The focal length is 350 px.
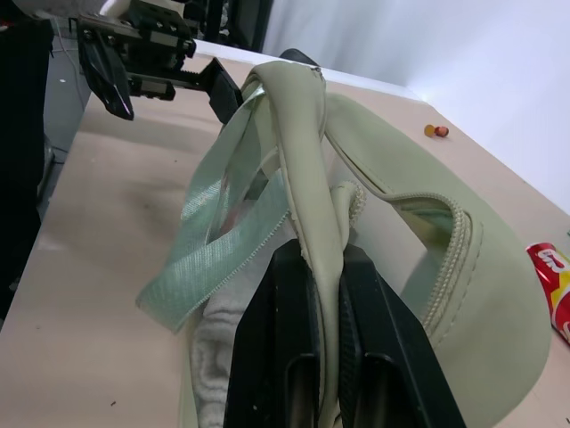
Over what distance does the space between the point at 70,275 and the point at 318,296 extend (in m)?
0.243

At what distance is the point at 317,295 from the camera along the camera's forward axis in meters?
0.071

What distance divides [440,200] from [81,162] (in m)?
0.356

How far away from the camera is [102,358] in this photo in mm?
215

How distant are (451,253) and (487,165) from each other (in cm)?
72.9

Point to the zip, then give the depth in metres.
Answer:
(460, 259), 0.084 metres

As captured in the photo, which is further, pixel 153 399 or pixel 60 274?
pixel 60 274

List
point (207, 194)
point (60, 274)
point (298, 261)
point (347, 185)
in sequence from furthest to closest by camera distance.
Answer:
1. point (60, 274)
2. point (207, 194)
3. point (347, 185)
4. point (298, 261)

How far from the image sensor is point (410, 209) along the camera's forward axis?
112 millimetres

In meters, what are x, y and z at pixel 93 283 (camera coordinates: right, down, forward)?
(-0.135, 0.050, 0.253)

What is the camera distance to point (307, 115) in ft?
0.358

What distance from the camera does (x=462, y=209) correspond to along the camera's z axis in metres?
0.093

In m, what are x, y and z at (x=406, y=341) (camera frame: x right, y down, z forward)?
(0.022, 0.022, 0.062)

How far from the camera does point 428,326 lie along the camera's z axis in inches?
3.18

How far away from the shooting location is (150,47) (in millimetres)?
246

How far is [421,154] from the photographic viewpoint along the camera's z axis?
11.2cm

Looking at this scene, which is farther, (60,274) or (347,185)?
(60,274)

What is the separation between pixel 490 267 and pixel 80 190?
335 millimetres
